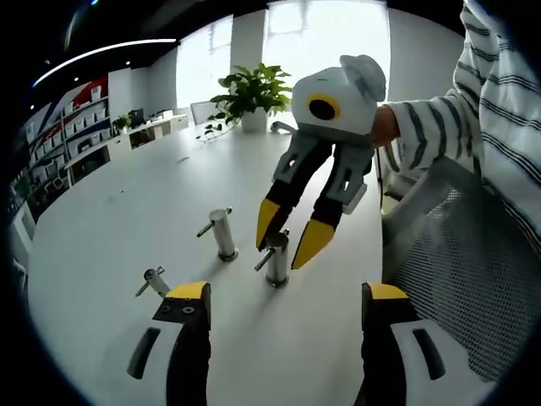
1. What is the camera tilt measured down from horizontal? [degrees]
Roughly 34°
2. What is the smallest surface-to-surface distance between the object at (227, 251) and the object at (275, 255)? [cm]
Roughly 4.3 centimetres
